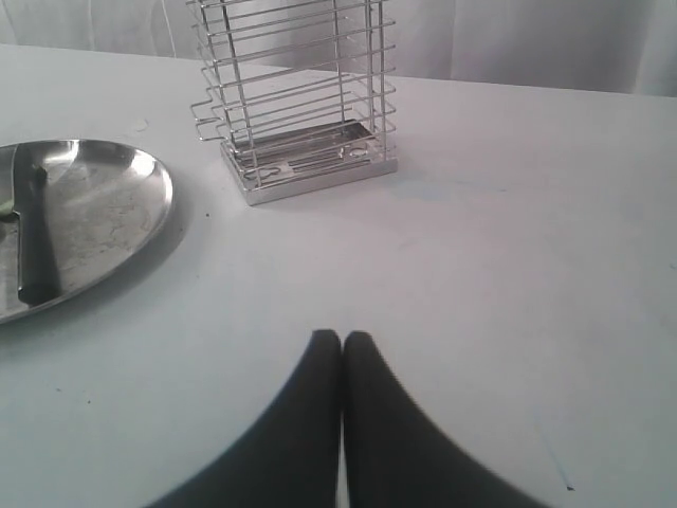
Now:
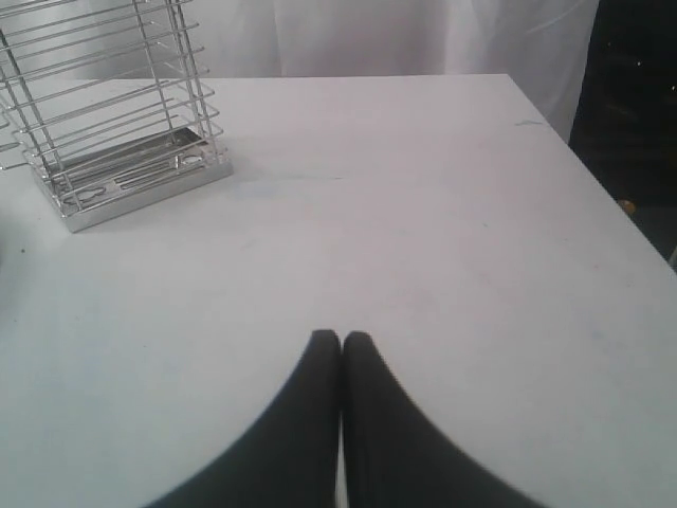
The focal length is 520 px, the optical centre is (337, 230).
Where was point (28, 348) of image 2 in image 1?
[205, 303]
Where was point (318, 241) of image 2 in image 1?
[478, 252]
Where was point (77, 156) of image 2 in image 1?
[258, 136]
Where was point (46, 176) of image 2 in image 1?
[233, 150]
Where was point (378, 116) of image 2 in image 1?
[553, 131]
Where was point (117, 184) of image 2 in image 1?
[290, 167]
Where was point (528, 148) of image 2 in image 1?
out of view
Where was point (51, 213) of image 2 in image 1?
[233, 185]
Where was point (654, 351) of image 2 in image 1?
out of view
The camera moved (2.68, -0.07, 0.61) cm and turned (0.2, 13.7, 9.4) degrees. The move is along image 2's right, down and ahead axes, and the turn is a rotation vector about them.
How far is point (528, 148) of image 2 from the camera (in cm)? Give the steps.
Same point in image 1: out of view, so can't triangulate
Depth by eye ≈ 53.9 cm
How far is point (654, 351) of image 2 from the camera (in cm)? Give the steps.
Same point in image 1: out of view, so can't triangulate
Depth by eye ≈ 31.6 cm
